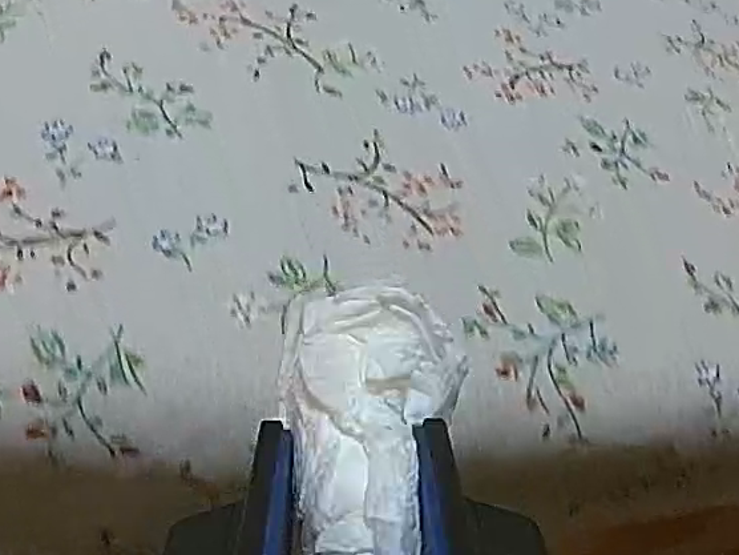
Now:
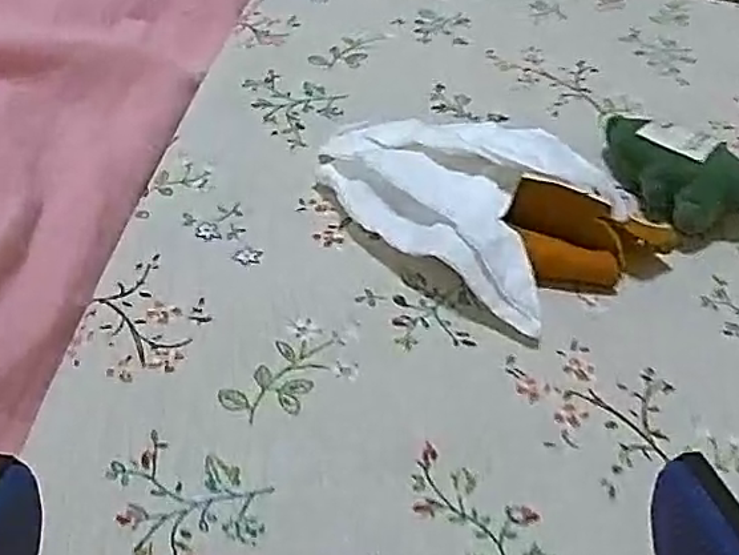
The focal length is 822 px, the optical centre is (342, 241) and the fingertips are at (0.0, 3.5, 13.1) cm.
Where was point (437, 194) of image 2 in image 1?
out of view
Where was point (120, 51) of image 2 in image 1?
out of view
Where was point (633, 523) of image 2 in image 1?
[275, 93]
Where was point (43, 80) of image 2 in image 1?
out of view
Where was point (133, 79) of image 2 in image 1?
out of view
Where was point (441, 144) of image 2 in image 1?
out of view
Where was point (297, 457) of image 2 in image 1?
[0, 66]
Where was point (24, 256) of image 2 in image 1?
out of view
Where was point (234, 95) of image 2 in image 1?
out of view
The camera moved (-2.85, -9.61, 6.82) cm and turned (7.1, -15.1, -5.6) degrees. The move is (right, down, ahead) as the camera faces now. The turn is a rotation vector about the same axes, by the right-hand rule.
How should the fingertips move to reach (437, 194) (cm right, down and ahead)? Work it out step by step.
Same point in image 1: out of view, so can't triangulate
Estimated depth: about 28.5 cm
Right of the camera = (x - centre x) * depth / focal length = (437 - 342) * 28.5 / 822 = 3.3 cm
Down from the camera = (y - centre y) * depth / focal length = (194 - 241) * 28.5 / 822 = -1.6 cm
From the fingertips = (right, down, depth) - fingertips = (3.3, -1.6, 28.5) - (0.0, 3.5, 13.1) = (3.3, -5.1, 15.4) cm
Between the fingers? no
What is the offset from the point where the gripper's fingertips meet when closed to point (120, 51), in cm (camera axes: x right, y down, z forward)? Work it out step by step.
Same point in image 1: out of view, so can't triangulate
Estimated depth: about 35.0 cm
Right of the camera: about -9.9 cm
Down from the camera: about -8.5 cm
From the fingertips = (right, down, depth) - fingertips = (-9.9, -8.5, 35.0) - (0.0, 3.5, 13.1) = (-9.9, -12.0, 21.9) cm
Between the fingers? no
